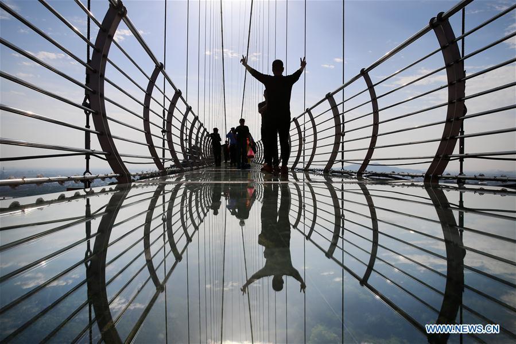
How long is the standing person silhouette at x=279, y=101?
approx. 156cm

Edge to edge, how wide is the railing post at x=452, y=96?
approx. 14cm

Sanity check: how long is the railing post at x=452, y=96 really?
approx. 149cm

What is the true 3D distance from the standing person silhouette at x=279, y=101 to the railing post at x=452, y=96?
approx. 226cm

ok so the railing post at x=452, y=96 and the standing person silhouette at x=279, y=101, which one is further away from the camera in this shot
the standing person silhouette

